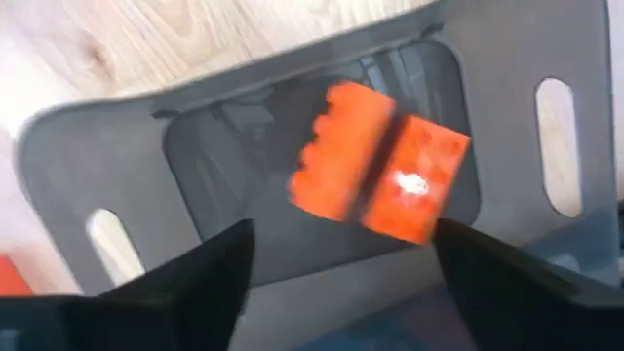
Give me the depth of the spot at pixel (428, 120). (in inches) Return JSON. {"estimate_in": 7}
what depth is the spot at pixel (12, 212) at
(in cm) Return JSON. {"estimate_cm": 19}
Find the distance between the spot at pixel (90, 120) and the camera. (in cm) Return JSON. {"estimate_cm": 11}
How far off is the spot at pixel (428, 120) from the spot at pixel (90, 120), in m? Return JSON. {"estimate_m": 0.16}
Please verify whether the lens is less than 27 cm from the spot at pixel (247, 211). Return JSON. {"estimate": true}
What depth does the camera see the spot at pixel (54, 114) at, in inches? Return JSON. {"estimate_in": 4}
